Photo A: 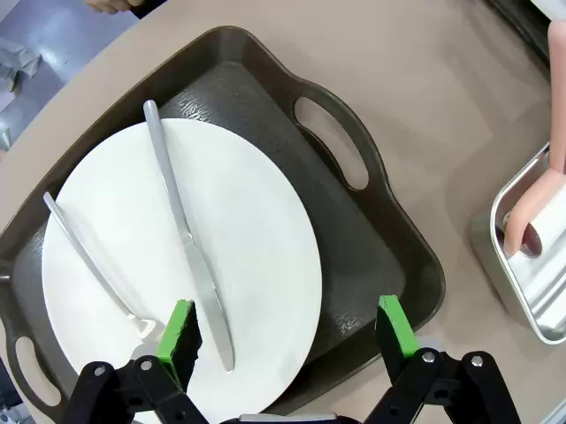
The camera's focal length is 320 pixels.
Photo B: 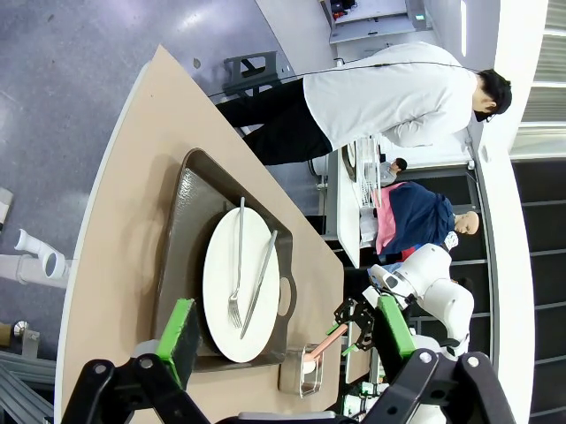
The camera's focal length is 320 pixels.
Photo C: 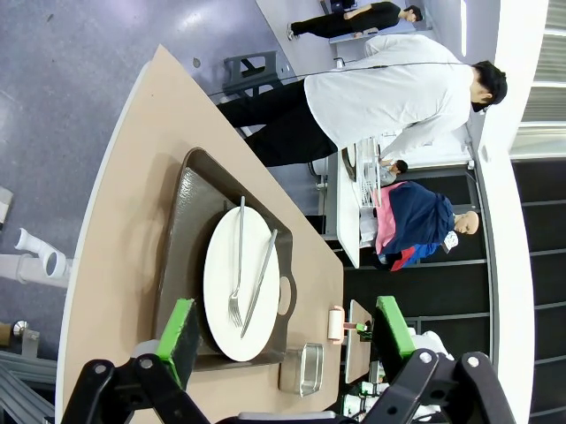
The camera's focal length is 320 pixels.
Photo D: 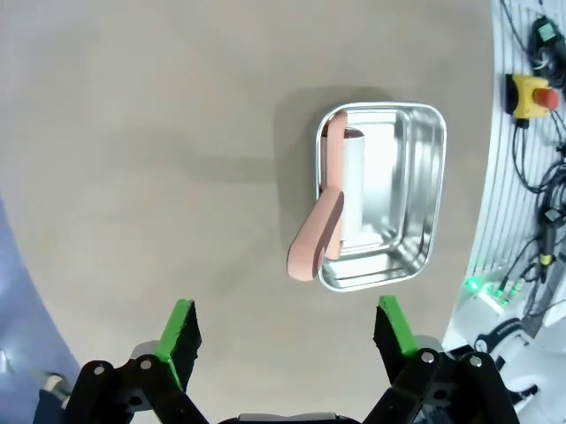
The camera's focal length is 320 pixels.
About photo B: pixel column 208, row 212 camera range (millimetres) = 461
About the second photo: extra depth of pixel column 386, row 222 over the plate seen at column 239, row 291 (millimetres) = 1697
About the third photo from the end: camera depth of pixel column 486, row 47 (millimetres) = 3032
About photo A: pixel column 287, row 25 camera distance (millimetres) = 265
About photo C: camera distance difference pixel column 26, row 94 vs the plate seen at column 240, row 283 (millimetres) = 312
